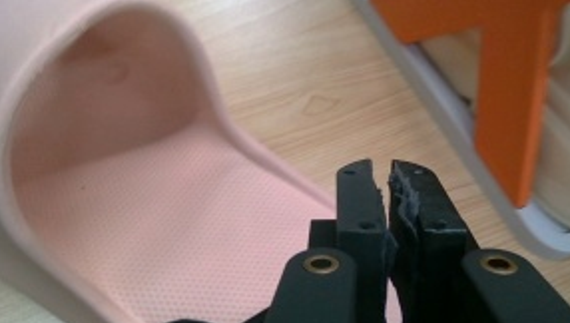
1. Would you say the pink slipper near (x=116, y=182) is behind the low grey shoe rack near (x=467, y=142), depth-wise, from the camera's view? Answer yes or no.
no
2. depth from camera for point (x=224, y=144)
approximately 18.1 cm
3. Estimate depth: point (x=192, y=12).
approximately 24.7 cm
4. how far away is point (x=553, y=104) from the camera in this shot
approximately 17.5 cm
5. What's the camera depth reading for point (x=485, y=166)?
approximately 20.4 cm
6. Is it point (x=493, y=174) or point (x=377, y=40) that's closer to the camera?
point (x=493, y=174)
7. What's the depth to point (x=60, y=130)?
approximately 18.8 cm
